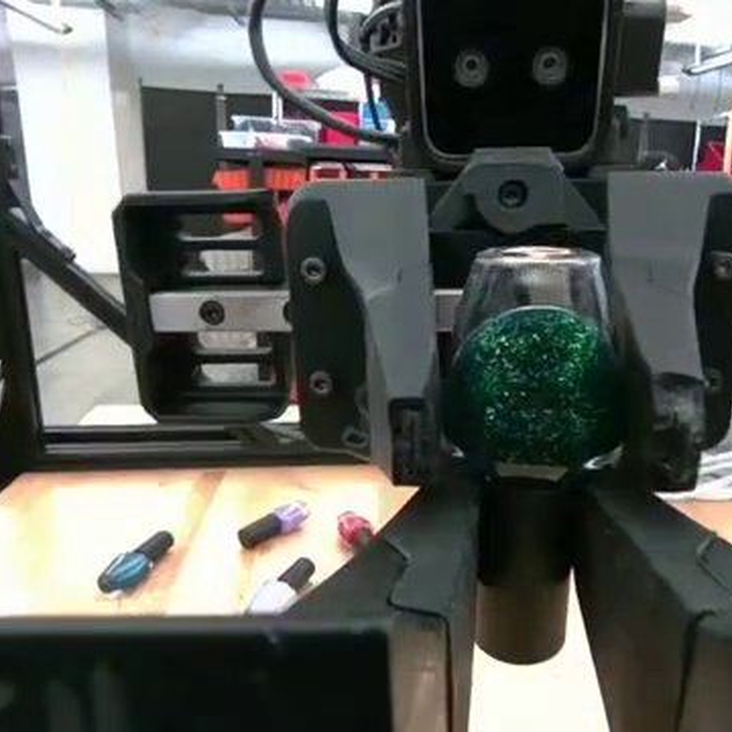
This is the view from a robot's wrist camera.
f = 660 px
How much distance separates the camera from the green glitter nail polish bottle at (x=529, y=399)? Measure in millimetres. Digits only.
90
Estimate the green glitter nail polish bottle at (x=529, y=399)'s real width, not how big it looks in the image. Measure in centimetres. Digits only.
2.2
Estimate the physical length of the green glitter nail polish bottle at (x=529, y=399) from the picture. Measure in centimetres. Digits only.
3.2
